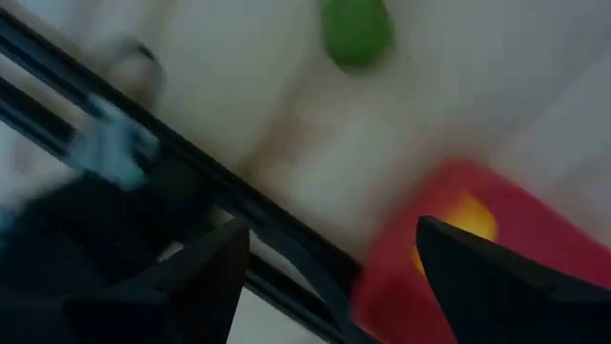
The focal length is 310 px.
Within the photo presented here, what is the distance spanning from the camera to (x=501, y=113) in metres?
0.203

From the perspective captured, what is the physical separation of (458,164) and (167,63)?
0.221m

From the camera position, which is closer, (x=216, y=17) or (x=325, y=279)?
(x=216, y=17)

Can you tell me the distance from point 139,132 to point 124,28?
2.89 inches

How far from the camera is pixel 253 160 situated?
9.48 inches

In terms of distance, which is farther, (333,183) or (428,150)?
(333,183)

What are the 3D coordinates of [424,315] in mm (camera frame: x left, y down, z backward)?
(-91, 110, -240)

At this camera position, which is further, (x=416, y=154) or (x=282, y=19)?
(x=416, y=154)

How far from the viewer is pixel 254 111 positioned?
8.90 inches

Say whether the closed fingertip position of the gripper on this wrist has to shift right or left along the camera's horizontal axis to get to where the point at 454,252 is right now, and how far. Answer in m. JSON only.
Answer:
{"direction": "right", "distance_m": 0.030}

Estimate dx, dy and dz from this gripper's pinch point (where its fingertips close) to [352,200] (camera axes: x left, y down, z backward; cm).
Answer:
(-2.5, 0.1, -13.2)

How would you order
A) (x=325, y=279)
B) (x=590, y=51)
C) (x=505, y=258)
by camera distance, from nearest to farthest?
(x=505, y=258)
(x=590, y=51)
(x=325, y=279)

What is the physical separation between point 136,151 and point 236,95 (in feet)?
0.284

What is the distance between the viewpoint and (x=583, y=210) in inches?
8.61

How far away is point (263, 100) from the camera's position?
0.730 ft

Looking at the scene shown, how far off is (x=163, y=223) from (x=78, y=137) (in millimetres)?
124

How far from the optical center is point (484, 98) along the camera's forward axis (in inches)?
7.92

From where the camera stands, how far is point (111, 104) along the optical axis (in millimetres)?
226

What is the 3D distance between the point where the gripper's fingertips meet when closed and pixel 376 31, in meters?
0.115

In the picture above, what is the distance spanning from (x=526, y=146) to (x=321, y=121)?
5.55 inches

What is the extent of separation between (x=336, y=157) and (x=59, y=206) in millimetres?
164

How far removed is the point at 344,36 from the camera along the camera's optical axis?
167 mm

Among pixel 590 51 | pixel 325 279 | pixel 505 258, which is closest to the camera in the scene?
pixel 505 258

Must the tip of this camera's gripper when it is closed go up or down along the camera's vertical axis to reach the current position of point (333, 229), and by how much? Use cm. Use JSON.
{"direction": "down", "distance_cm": 2.6}

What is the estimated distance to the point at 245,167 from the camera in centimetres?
24.4

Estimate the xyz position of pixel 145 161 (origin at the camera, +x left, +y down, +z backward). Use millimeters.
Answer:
(116, -9, -221)

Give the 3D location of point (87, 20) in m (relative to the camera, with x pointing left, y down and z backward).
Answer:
(0.157, -0.110, -0.218)
